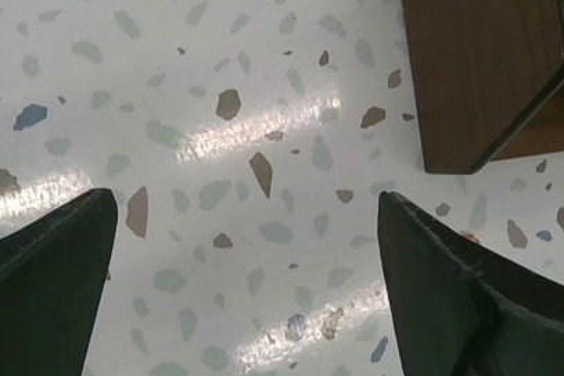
Forward distance along the gripper's pointing direction, fingertips to the brown wooden organizer at 510,86 in centimeters?

9.8 cm

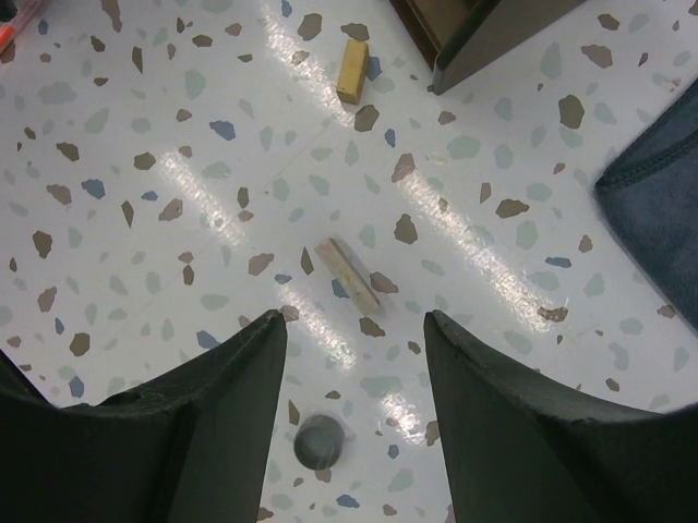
Forward distance along the gripper's pointing direction, fingertips to the blue-grey cloth at 648,187 in centimeters?

12.0 cm

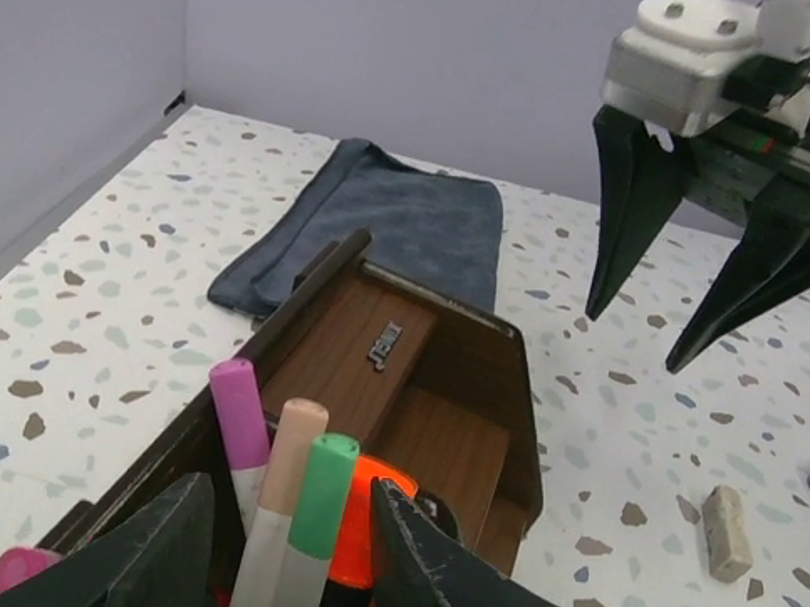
Forward distance along the gripper's pointing direction, fingertips to the dark brown organizer at 391,337 in centimeters?

9.5 cm

